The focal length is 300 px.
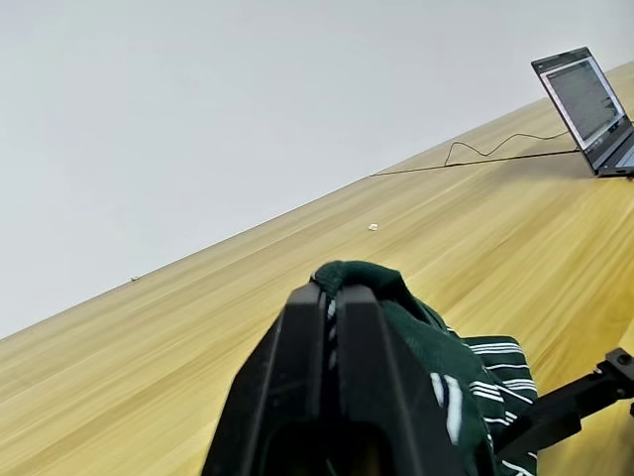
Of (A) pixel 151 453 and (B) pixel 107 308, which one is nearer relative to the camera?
(A) pixel 151 453

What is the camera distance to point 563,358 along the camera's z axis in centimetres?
23.9

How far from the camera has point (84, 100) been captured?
1.916ft

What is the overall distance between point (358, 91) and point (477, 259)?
2.228ft

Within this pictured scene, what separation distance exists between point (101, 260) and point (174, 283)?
207mm

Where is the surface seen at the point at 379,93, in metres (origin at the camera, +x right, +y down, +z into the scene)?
(0.174, -0.490, 0.895)

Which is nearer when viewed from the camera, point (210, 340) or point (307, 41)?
point (210, 340)

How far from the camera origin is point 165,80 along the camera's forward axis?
0.648 metres

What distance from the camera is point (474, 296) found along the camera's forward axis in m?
0.331

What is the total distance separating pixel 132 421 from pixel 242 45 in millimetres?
773

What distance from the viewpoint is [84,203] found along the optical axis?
626mm

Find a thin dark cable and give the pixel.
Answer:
(486, 155)

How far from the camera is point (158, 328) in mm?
447

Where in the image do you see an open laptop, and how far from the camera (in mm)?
(586, 110), 536 mm

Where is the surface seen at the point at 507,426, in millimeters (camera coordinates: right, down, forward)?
(95, 86, 153)

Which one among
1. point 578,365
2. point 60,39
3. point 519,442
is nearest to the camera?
point 519,442

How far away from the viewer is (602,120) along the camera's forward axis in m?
0.552

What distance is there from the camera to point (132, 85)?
62.0 centimetres

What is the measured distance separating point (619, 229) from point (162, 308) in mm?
655
